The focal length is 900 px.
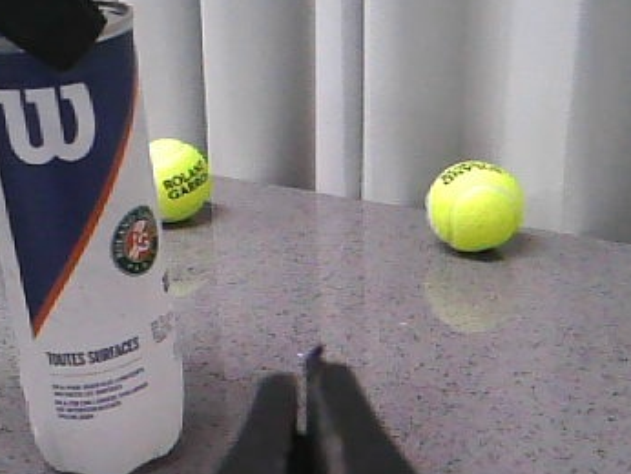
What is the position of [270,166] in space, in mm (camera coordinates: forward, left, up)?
(818, 41, 64)

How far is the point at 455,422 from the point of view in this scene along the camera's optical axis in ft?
1.514

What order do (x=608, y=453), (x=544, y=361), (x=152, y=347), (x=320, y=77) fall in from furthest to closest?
(x=320, y=77) → (x=544, y=361) → (x=608, y=453) → (x=152, y=347)

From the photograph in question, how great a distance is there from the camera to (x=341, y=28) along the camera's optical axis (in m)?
0.722

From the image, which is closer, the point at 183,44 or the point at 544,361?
the point at 544,361

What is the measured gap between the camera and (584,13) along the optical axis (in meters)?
0.636

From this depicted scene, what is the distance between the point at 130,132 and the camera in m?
0.358

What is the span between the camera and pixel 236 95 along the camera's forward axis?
0.798 meters

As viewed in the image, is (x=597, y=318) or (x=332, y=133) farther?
(x=332, y=133)

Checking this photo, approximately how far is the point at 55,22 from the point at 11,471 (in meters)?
0.223

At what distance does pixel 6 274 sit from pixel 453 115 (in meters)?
0.440

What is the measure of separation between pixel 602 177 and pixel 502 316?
0.182 metres

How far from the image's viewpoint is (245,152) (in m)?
0.821

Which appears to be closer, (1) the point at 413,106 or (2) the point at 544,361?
(2) the point at 544,361

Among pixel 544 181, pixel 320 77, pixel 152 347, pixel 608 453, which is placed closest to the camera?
pixel 152 347

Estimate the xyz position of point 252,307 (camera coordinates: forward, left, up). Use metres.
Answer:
(0.584, 0.041, -0.045)

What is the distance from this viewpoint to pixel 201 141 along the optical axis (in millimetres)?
847

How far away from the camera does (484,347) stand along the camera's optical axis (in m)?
0.531

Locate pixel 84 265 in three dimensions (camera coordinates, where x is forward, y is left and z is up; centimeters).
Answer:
(36.7, 9.5, -1.2)

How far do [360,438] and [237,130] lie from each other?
2.404ft

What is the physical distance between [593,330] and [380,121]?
0.268 m

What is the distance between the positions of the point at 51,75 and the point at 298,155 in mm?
487

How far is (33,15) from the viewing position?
0.311m
